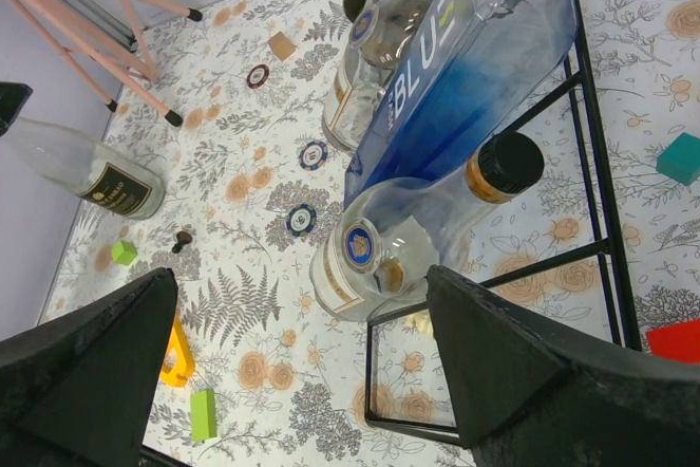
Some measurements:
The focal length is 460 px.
The along-axis distance from the fingertips to the blue bottle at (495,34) works out to 13 cm.
The off-center distance of the blue bottle from the gripper centerline is 9 cm right.
